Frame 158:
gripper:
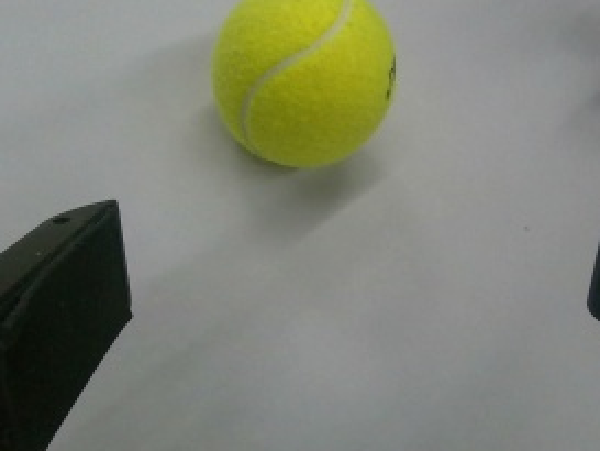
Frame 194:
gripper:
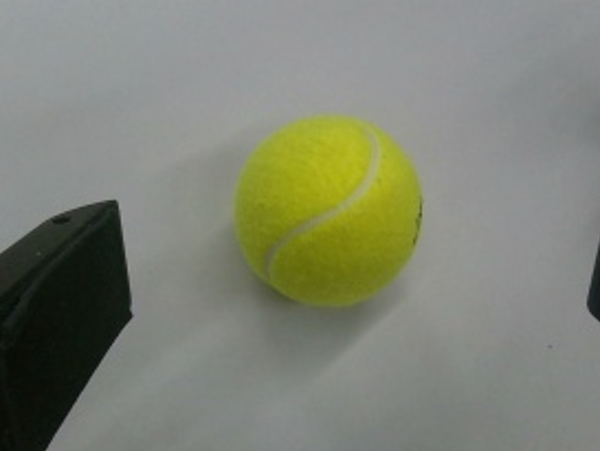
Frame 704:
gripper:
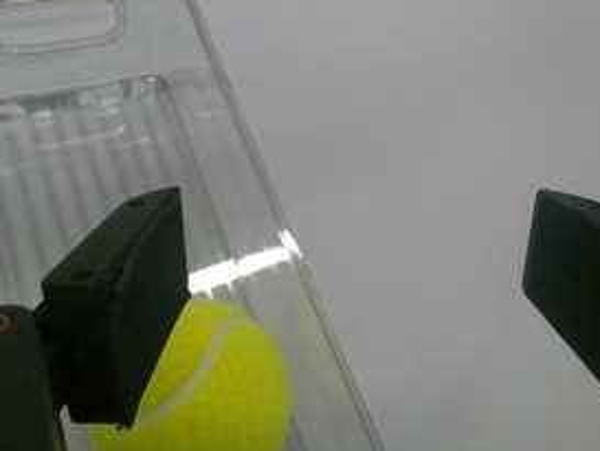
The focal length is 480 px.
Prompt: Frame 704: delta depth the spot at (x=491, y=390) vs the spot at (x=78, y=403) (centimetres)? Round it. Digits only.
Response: 16

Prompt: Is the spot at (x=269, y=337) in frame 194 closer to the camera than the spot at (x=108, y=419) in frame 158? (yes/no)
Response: no

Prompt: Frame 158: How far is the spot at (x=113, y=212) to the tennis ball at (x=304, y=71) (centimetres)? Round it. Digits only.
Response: 8

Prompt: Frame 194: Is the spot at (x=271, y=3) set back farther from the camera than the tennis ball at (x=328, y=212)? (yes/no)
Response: yes

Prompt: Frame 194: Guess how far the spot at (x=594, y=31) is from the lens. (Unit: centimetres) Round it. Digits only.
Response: 34

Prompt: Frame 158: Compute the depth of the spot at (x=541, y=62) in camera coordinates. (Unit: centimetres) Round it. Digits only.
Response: 27

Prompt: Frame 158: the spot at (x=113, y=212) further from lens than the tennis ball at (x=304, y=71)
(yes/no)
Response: no

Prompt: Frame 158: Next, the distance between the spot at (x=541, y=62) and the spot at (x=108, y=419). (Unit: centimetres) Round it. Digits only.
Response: 28

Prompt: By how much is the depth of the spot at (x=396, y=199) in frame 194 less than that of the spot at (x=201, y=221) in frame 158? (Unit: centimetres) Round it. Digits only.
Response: 3

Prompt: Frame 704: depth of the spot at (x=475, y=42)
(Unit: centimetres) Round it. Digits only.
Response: 32

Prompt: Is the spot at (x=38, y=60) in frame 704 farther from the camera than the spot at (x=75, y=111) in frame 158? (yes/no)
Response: yes

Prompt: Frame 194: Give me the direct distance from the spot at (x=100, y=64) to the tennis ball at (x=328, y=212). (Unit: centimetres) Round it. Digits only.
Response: 14

